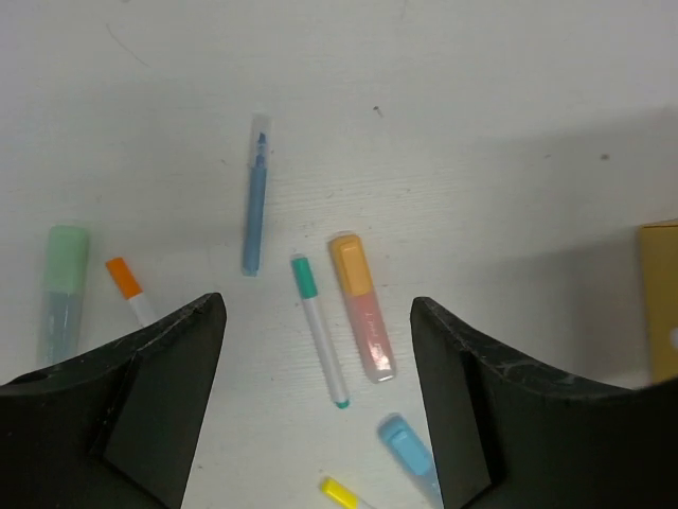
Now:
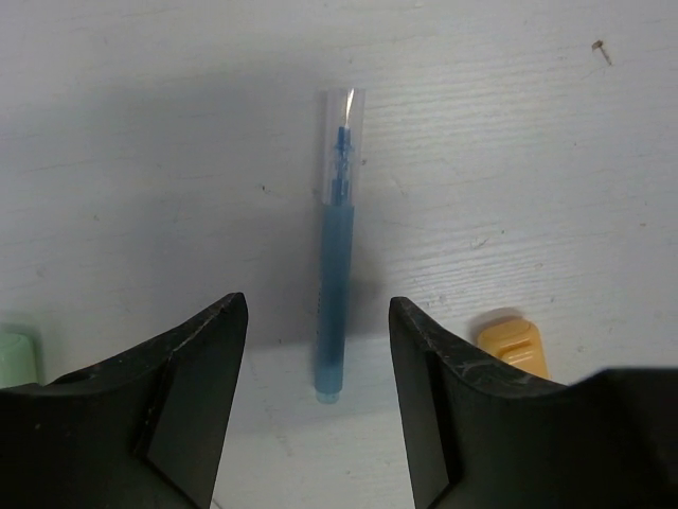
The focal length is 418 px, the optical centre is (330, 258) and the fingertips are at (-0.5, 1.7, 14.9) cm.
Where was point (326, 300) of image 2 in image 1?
[251, 215]
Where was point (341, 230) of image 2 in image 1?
[260, 179]
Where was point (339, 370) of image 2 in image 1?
[257, 256]
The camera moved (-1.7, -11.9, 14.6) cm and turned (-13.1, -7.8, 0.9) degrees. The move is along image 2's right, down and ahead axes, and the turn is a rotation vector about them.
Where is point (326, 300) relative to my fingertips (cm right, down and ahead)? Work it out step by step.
In image 1: (251, 215)
Lens distortion: small
Without the rotation = (251, 215) rotated by (13.1, 7.8, -0.9) degrees = (305, 117)
Disparity in y = 117 - 300 = -183 px
Pixels from centre = 117 - 258 = -141 px
Depth = (focal length * move down - pixels from centre * move ahead) / disparity = (418 * (-11.9) - (-141) * 14.6) / (-183) = (-4974.2 - (-2058.6)) / (-183) = -2915.6 / (-183) = 15.9 cm
Right of the camera = (x - centre x) * depth / focal length = (326 - 330) * 15.9 / 418 = -0.2 cm
Down from the camera = (y - centre y) * depth / focal length = (300 - 258) * 15.9 / 418 = 1.6 cm
Offset = (right, down, depth) - fingertips = (-0.2, 1.6, 15.9) - (-0.5, 1.7, 14.9) = (0.3, -0.1, 1.0) cm
Between the fingers? maybe
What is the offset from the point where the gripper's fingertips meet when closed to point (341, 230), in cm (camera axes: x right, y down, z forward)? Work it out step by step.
In image 1: (260, 179)
Lens distortion: small
Without the rotation = (260, 179) rotated by (13.1, 7.8, -0.9) degrees = (313, 76)
Disparity in y = 76 - 230 = -154 px
Pixels from centre = 76 - 258 = -182 px
Depth = (focal length * move down - pixels from centre * move ahead) / disparity = (418 * (-11.9) - (-182) * 14.6) / (-154) = (-4974.2 - (-2657.2)) / (-154) = -2317 / (-154) = 15.0 cm
Right of the camera = (x - centre x) * depth / focal length = (341 - 330) * 15.0 / 418 = 0.4 cm
Down from the camera = (y - centre y) * depth / focal length = (230 - 258) * 15.0 / 418 = -1.0 cm
Offset = (right, down, depth) - fingertips = (0.4, -1.0, 15.0) - (-0.5, 1.7, 14.9) = (0.9, -2.7, 0.1) cm
Between the fingers? no
